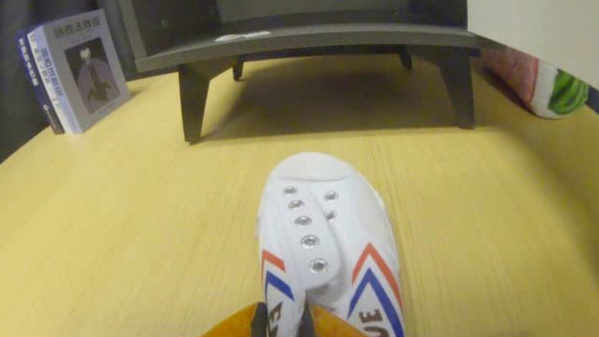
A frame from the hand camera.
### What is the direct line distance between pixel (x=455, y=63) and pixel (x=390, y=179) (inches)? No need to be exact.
They're about 7 in apart.

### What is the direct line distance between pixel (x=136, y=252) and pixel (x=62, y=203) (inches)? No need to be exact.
They're about 7 in apart.

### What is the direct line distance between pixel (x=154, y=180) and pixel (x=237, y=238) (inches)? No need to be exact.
They're about 6 in apart.

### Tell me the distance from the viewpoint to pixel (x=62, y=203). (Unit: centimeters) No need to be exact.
30 cm or so.

